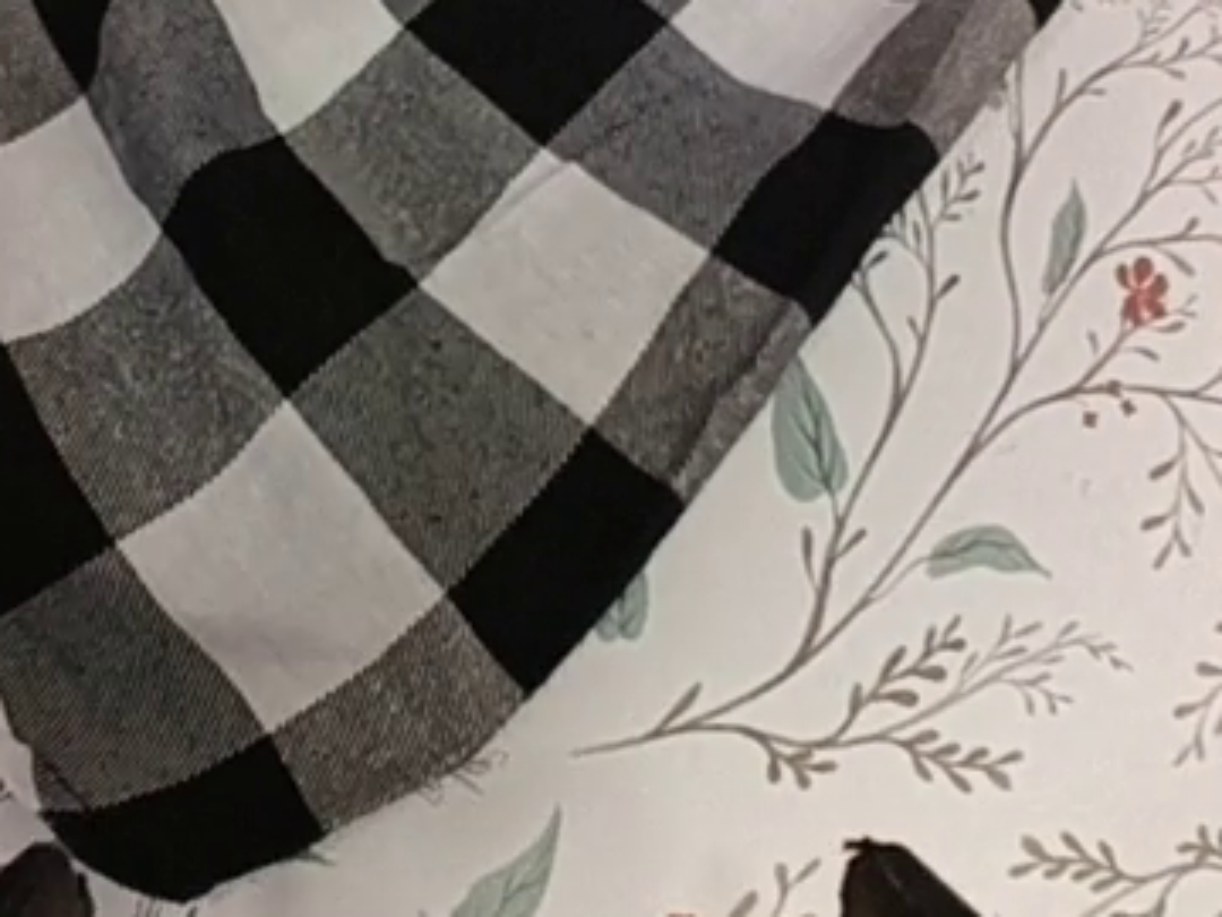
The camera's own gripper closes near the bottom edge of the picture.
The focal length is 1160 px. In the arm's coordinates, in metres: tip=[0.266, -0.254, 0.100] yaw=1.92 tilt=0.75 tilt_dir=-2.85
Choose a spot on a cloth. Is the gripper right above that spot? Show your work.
Cloth: at (310, 32)
Where the gripper would land: (436, 795)
Gap right in the picture ≈ -0.025 m
Gap up in the picture ≈ 0.143 m
Picture right, in the arm's axes = (cos(yaw), sin(yaw)) = (cos(1.92), sin(1.92)) = (-0.342, 0.940)
Picture up, in the arm's axes = (-sin(yaw), cos(yaw)) = (-0.940, -0.342)
Move = gap right · picture right + gap up · picture up = -0.025 · (-0.342, 0.940) + 0.143 · (-0.940, -0.342) = (-0.126, -0.072) m
New position = tip + move = (0.266, -0.254) + (-0.126, -0.072) = (0.140, -0.326) m
Length of the move = √((-0.126)² + (-0.072)²) = 0.145 m
Lined up (within 0.02 m)? 0.145 ≥ 0.02, so no
